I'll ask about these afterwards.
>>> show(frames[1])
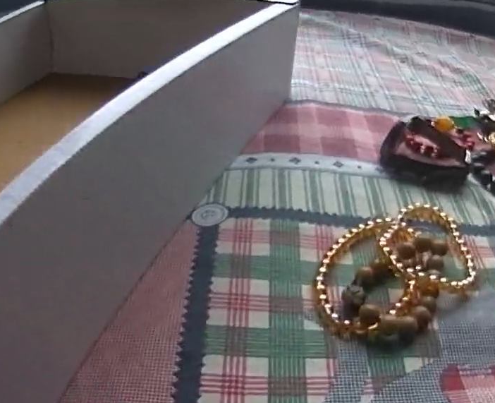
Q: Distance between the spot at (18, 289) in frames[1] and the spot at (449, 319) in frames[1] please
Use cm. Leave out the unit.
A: 21.4
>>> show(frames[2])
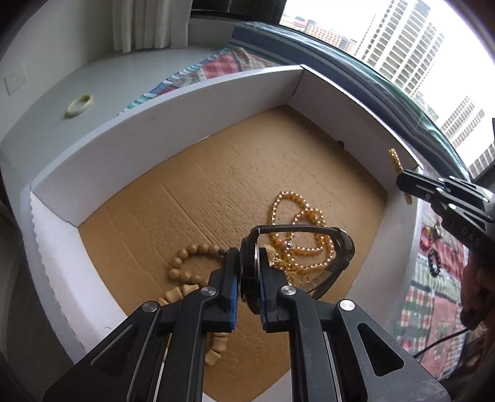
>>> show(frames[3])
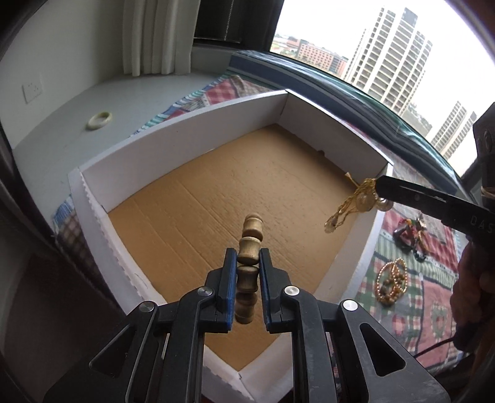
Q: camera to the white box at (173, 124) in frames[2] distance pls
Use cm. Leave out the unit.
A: 20.0
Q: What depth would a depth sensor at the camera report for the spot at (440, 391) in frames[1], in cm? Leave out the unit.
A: 18.1
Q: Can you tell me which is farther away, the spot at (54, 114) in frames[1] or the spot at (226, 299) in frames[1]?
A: spot at (54, 114) in frames[1]
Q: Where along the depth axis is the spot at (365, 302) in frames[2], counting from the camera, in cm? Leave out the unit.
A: 16.2
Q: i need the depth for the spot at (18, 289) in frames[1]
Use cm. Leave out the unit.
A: 14.6
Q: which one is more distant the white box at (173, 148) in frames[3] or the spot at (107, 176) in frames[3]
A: white box at (173, 148) in frames[3]
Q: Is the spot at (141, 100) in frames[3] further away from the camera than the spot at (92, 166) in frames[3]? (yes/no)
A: yes
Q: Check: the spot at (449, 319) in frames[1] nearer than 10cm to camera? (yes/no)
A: no
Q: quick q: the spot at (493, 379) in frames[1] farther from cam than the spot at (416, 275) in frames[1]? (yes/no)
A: no
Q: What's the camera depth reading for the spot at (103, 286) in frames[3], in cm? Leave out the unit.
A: 18.4
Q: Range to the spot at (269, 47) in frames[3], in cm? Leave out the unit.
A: 61.4
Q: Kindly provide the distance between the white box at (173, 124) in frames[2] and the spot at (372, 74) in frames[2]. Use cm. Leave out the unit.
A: 63.0
